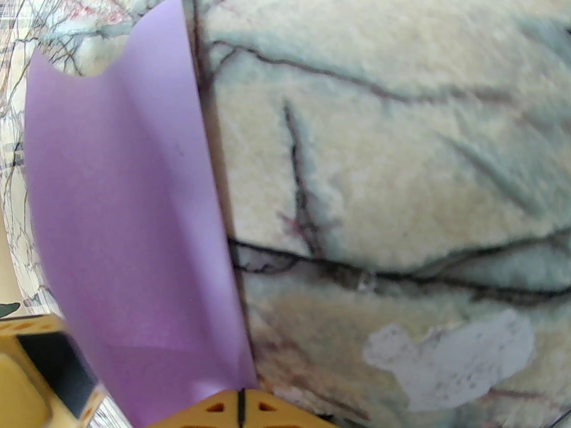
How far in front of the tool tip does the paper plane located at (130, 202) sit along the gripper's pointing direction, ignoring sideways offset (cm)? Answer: 3.4
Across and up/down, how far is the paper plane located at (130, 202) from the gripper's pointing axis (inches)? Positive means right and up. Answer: [-1.5, 1.6]
